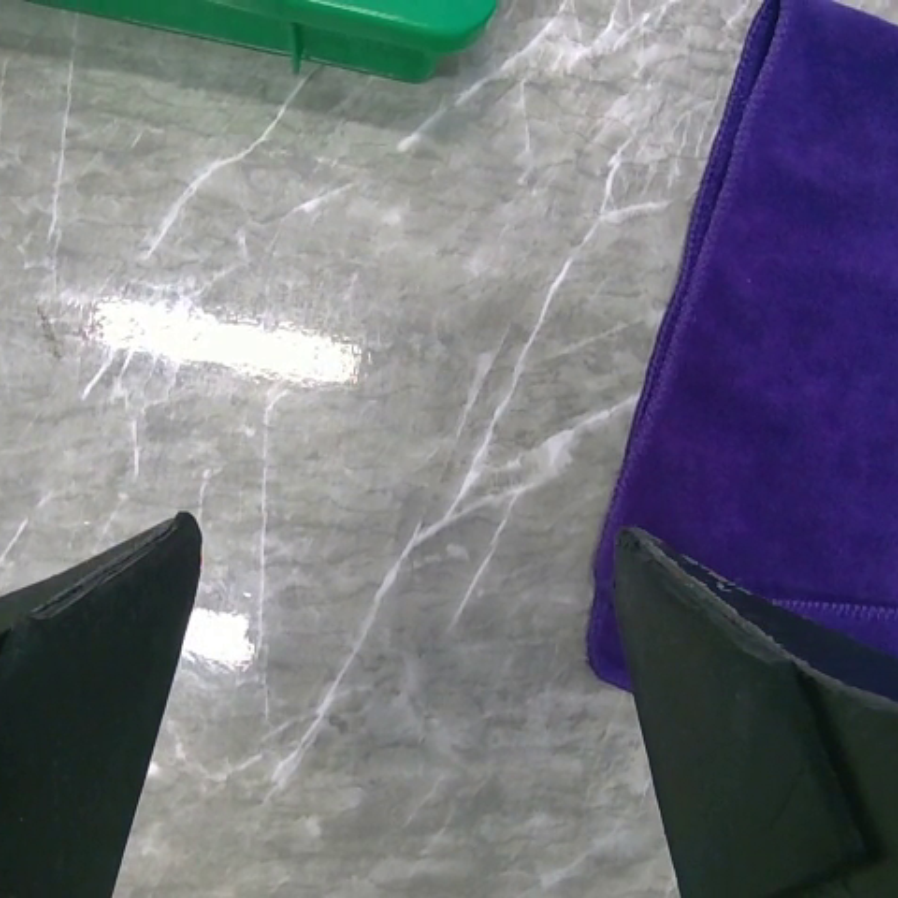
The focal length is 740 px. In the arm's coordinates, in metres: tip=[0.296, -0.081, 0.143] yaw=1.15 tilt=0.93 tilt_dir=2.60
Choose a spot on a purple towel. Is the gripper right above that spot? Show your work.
Purple towel: at (833, 440)
Where the gripper would land: (365, 511)
Error right in the image ≈ 0.187 m
Error up in the image ≈ 0.030 m
Image right, in the arm's axes = (cos(yaw), sin(yaw)) = (cos(1.15), sin(1.15)) = (0.408, 0.913)
Image up, in the arm's axes = (-sin(yaw), cos(yaw)) = (-0.913, 0.408)
Move = error right × image right + error up × image up = 0.187 × (0.408, 0.913) + 0.030 × (-0.913, 0.408) = (0.049, 0.183) m
Target = tip + move = (0.296, -0.081) + (0.049, 0.183) = (0.345, 0.102) m
Length of the move = √(0.049² + 0.183²) = 0.189 m
Lined up (within 0.02 m)? 0.189 ≥ 0.02, so no
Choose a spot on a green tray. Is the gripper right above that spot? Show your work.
Green tray: at (395, 38)
Where the gripper would land: (365, 511)
Error right in the image ≈ 0.003 m
Error up in the image ≈ 0.150 m
Image right, in the arm's axes = (cos(yaw), sin(yaw)) = (cos(1.15), sin(1.15)) = (0.408, 0.913)
Image up, in the arm's axes = (-sin(yaw), cos(yaw)) = (-0.913, 0.408)
Move = error right × image right + error up × image up = 0.003 × (0.408, 0.913) + 0.150 × (-0.913, 0.408) = (-0.136, 0.064) m
Target = tip + move = (0.296, -0.081) + (-0.136, 0.064) = (0.160, -0.017) m
Length of the move = √((-0.136)² + 0.064²) = 0.150 m
Lined up (within 0.02 m)? 0.150 ≥ 0.02, so no
